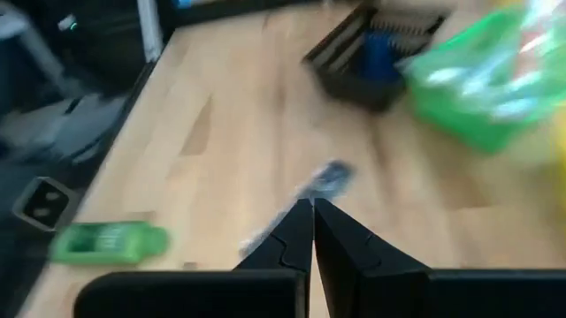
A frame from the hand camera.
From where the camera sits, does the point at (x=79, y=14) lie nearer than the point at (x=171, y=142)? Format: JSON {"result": false}
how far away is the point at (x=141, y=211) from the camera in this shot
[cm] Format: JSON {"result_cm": 29.7}
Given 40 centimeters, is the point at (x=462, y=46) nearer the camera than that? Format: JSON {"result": true}
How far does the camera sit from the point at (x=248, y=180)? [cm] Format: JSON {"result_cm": 30.0}
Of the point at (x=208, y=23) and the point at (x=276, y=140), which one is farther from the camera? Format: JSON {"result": "point at (x=208, y=23)"}
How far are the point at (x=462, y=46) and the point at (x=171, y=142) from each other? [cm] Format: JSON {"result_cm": 35.4}
